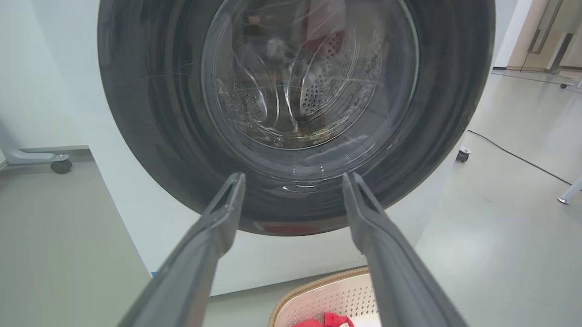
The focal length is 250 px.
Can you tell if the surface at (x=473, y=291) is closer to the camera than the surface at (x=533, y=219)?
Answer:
Yes
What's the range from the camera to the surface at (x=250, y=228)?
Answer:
40.0 cm
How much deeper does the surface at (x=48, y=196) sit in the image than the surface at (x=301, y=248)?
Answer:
28.9 cm
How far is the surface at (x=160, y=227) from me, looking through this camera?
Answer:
40.7 cm
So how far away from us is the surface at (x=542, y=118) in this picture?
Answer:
193.8 cm
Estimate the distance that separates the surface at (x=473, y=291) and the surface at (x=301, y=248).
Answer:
48.4 cm
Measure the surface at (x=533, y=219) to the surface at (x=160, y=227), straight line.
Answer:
121.8 cm
